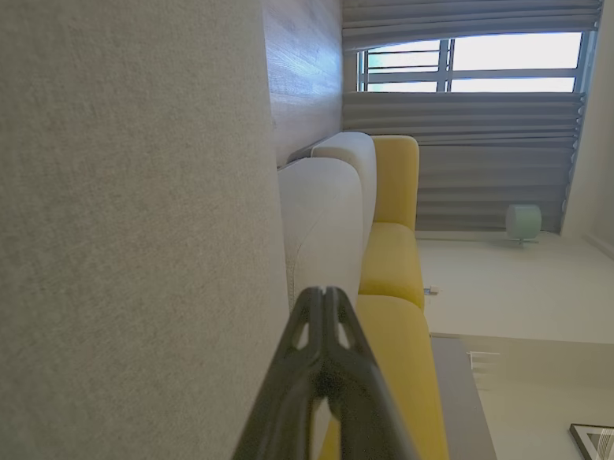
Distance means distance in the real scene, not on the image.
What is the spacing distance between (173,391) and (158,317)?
0.131 feet

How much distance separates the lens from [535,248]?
321.1cm

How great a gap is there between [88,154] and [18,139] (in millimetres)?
26

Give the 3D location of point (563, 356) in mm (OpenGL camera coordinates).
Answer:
(1313, -643, -1847)

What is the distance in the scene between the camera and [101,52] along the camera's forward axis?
147mm

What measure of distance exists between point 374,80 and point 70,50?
151.09 inches

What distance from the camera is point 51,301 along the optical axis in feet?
0.402

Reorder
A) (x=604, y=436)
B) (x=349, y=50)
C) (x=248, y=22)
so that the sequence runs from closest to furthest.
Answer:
1. (x=248, y=22)
2. (x=604, y=436)
3. (x=349, y=50)

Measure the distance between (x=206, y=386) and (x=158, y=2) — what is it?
19.4 centimetres

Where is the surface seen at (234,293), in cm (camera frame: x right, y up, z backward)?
(-4.7, -4.2, -25.2)

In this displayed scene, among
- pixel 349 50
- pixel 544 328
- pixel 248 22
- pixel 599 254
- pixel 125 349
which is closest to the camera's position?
pixel 125 349

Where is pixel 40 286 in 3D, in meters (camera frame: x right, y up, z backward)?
(-0.083, -0.018, -0.119)

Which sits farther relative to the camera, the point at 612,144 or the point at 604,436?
the point at 612,144

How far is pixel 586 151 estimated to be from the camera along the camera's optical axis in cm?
320.8

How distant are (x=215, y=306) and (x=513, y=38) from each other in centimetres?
392.4

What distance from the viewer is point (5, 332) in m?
0.108

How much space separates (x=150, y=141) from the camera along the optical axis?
0.173 metres

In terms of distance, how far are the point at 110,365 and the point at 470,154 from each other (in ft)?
12.498

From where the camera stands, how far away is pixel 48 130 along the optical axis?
0.407 ft

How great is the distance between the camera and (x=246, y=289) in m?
0.274

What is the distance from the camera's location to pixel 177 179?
0.631 ft

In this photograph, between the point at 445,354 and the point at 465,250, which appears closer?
the point at 445,354

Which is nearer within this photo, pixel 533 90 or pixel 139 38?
pixel 139 38
